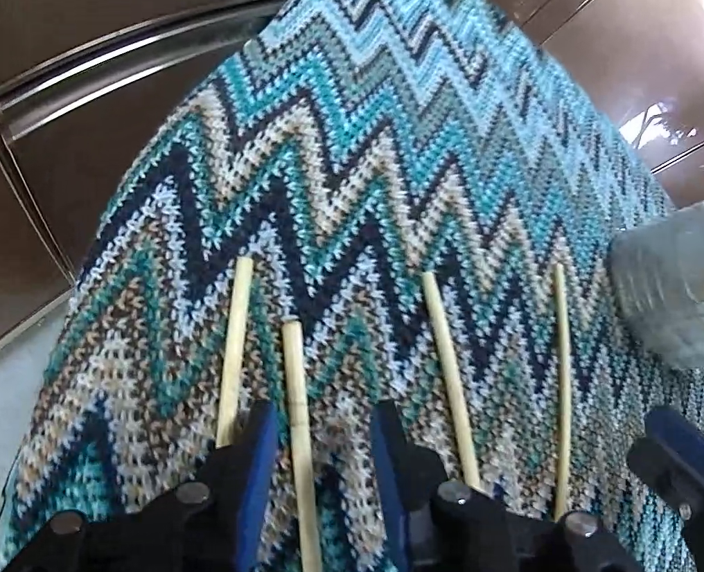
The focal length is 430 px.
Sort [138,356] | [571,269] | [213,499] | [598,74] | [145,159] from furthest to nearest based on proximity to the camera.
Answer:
[598,74] > [571,269] > [145,159] > [138,356] > [213,499]

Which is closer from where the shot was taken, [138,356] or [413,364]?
[138,356]

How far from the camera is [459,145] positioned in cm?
20.7

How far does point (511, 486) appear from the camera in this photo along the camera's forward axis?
16.2 cm

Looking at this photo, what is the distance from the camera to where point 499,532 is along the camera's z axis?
0.07m

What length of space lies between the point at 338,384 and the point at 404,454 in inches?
2.01

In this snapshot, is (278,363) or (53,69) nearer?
(278,363)

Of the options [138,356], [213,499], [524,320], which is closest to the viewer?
[213,499]

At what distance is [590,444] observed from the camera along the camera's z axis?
0.19 m

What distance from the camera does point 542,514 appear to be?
16.7 centimetres

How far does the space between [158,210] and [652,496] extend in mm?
333

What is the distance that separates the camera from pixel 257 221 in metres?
0.15

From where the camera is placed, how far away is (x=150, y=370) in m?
0.11

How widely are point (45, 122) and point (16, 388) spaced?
443 mm

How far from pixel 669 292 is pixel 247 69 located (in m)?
0.26

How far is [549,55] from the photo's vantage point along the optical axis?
288 millimetres

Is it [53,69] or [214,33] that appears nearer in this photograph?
[53,69]

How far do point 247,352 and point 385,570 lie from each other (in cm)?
9.4

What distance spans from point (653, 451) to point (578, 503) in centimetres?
6.9

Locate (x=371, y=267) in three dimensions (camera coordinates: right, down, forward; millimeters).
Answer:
(8, -7, 162)

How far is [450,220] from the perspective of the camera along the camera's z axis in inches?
7.39

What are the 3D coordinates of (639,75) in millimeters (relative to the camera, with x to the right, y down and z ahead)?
(721, -523, 778)

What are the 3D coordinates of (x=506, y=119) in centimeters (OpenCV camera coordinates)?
(9.7, -10.4, 23.8)
